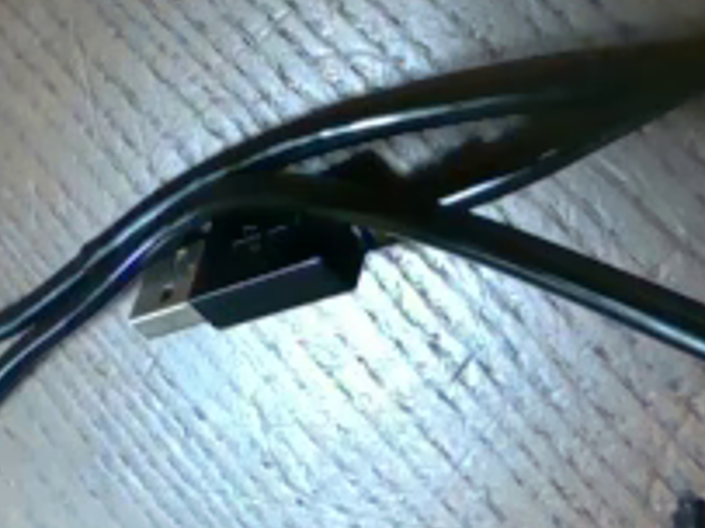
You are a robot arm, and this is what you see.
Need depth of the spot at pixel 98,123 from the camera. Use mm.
161
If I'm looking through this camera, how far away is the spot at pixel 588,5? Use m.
0.127
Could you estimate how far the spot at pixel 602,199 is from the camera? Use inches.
5.2
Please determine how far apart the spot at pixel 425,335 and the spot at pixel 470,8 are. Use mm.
40
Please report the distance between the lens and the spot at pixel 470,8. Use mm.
132
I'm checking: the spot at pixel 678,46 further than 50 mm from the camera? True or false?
true
